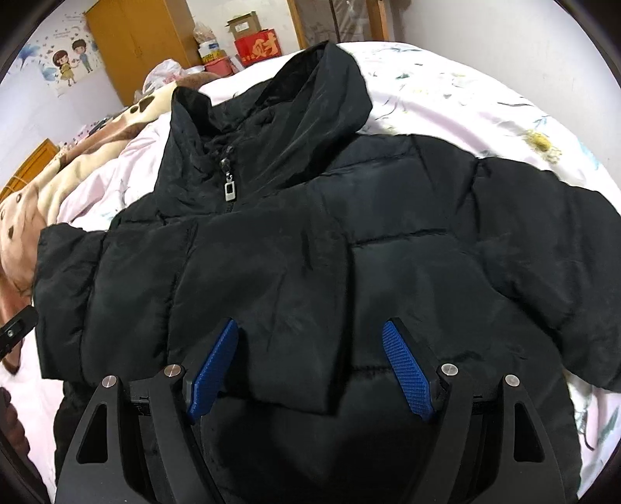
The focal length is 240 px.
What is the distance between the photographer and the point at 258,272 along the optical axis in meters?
0.14

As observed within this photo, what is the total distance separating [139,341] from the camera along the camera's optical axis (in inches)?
4.84

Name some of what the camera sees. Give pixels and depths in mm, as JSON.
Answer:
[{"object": "black hooded jacket", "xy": [311, 240], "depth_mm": 145}]

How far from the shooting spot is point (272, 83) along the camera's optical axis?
0.806ft

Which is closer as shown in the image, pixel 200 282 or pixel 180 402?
pixel 180 402

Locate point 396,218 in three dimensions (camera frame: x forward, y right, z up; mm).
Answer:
(154, 59, 29)

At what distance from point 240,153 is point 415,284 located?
0.634 feet

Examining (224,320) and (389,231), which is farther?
(389,231)

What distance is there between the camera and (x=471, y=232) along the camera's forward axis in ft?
0.43

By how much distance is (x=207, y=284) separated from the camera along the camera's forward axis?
136mm

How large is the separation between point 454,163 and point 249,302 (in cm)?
19.0

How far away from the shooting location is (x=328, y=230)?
0.15 meters

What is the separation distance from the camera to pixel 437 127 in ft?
0.75

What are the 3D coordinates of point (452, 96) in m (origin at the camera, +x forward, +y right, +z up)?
(0.238, 0.208, 0.237)

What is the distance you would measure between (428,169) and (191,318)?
0.20m

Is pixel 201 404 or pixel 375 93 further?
pixel 375 93

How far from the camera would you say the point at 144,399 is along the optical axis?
0.193 ft

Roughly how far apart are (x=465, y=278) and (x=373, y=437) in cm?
10.1
